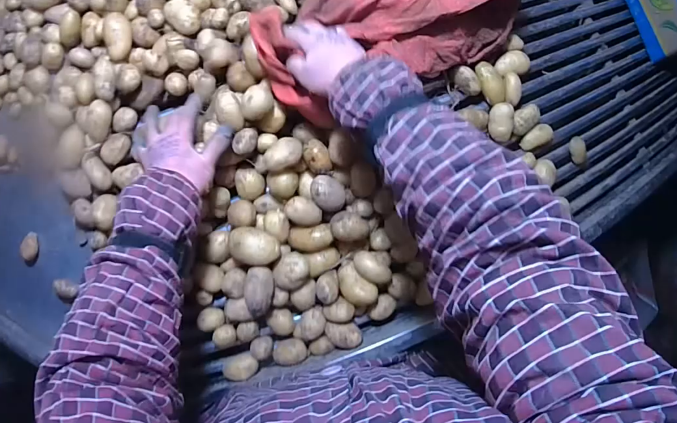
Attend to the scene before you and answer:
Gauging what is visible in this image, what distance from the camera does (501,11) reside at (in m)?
0.52

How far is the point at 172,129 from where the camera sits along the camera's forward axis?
45.9 centimetres

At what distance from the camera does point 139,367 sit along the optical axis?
305mm

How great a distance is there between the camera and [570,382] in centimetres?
17.7

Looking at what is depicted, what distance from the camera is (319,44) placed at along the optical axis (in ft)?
1.39

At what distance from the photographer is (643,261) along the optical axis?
3.023 ft

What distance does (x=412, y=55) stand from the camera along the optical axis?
49.8 centimetres

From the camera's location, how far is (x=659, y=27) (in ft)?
1.83
